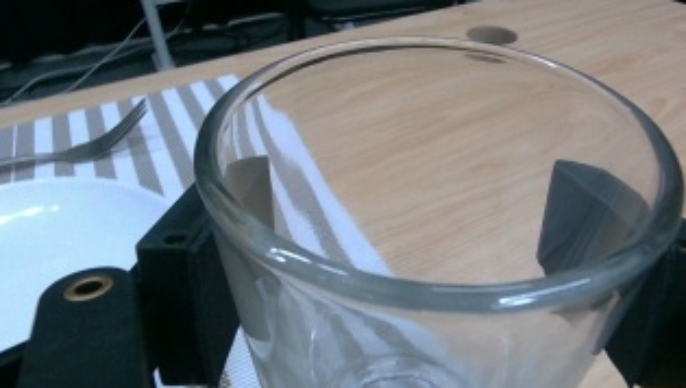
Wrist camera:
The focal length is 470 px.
**How far is the surface at 38,232 beyond the surface at 101,299 as seen from the camera (mm)? Return JSON.**
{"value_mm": 195}

**How far is the fork at 33,162 beyond the surface at 155,253 as seen from the camera (mm)? Return JSON.**
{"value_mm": 247}

**How far is the surface at 7,16 beyond the surface at 188,256 as seen from the camera (mm)? Return JSON.**
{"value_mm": 1754}

**the depth at the surface at 105,29 (mm)? Return JSON.**
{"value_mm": 2002}

